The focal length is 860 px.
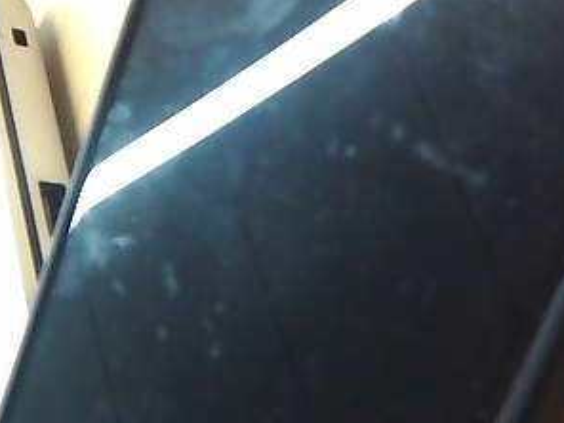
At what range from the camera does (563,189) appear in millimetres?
80

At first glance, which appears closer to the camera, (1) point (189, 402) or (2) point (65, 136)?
(1) point (189, 402)

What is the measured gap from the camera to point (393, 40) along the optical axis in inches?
3.73

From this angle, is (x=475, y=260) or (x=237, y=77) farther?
(x=237, y=77)

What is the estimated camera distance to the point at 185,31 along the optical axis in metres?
0.12

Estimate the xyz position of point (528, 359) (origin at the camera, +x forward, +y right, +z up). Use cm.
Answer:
(7.9, 2.2, -1.3)

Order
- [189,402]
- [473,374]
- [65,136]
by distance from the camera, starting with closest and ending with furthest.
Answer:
1. [473,374]
2. [189,402]
3. [65,136]

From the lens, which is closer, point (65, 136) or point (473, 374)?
point (473, 374)

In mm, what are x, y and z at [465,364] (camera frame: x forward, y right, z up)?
(83, 18, -15)

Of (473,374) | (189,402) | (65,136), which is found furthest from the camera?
(65,136)

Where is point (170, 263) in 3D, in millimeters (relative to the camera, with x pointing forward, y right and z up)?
(112, -14, -7)

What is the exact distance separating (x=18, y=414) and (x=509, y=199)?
0.272ft

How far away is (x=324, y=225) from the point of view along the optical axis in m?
0.10

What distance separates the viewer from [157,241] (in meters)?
0.11

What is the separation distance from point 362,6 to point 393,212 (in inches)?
0.93

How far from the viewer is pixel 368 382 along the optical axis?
3.52 inches

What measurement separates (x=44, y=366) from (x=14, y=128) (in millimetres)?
69

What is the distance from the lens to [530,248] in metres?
0.08

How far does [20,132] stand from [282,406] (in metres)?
0.10

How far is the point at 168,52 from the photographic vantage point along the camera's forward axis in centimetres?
11.9

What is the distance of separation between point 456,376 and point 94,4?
12.4cm

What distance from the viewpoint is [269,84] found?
0.11m
